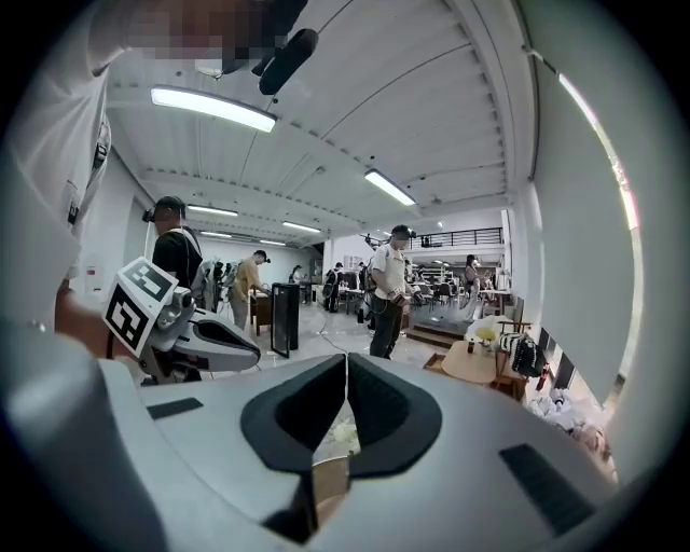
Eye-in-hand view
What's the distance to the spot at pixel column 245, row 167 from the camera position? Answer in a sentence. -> From the viewpoint of this photo, the spot at pixel column 245, row 167 is 213.8 centimeters away.
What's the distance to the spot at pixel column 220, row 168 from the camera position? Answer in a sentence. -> From the viewpoint of this photo, the spot at pixel column 220, row 168 is 204.1 centimeters away.
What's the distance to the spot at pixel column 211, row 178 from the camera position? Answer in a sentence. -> From the viewpoint of this photo, the spot at pixel column 211, row 178 is 228.3 centimeters away.
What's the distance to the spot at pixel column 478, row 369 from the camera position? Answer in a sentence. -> From the viewpoint of this photo, the spot at pixel column 478, row 369 is 110.2 centimeters away.
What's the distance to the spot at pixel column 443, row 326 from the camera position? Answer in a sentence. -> From the viewpoint of this photo, the spot at pixel column 443, row 326 is 314.3 centimeters away.
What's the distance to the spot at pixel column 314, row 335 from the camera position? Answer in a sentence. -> From the viewpoint of this photo, the spot at pixel column 314, row 335 is 310.2 centimeters away.
